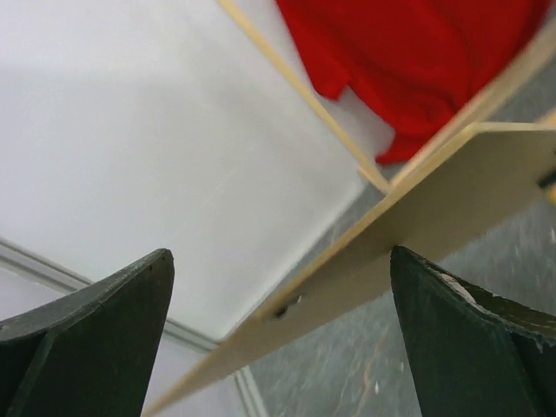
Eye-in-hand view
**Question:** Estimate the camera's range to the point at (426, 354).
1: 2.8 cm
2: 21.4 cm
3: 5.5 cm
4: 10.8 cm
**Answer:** 4

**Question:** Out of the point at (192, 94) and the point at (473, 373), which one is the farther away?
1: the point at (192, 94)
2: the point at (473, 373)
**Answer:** 1

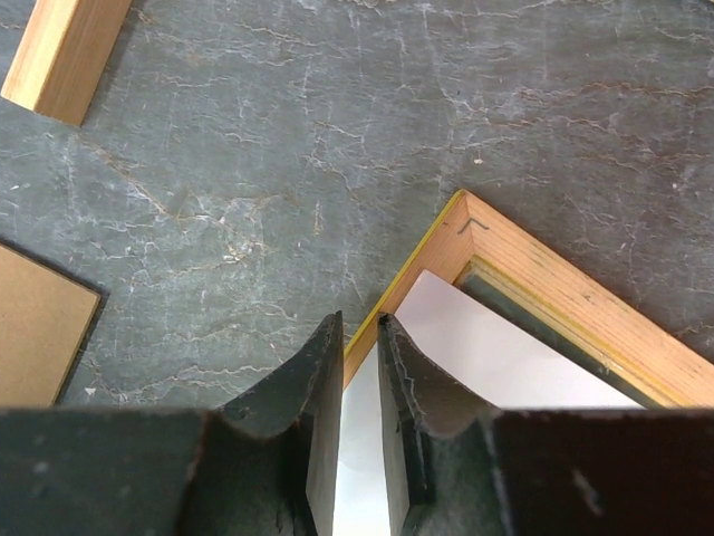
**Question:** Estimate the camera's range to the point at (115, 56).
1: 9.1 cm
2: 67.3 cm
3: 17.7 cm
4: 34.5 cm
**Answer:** 3

